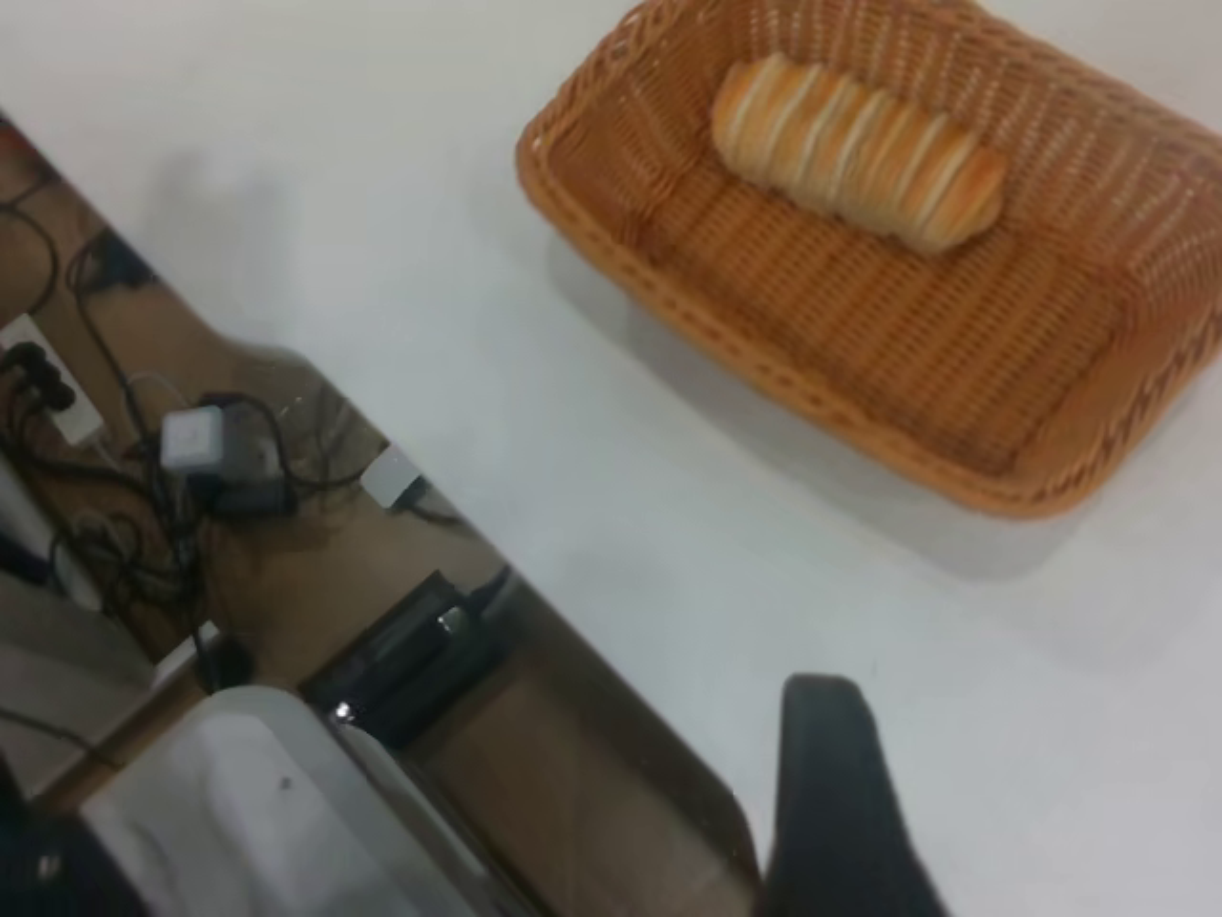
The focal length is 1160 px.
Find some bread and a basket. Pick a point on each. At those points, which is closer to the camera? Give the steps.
Bread: pixel (860, 153), depth: about 54.4 cm
Basket: pixel (764, 363), depth: about 48.0 cm
Comparison: 48.0 < 54.4
Answer: basket
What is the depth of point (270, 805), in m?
0.811
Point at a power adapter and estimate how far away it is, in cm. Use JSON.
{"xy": [210, 444], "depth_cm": 142.4}
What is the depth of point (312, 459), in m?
1.562
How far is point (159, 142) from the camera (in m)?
0.666
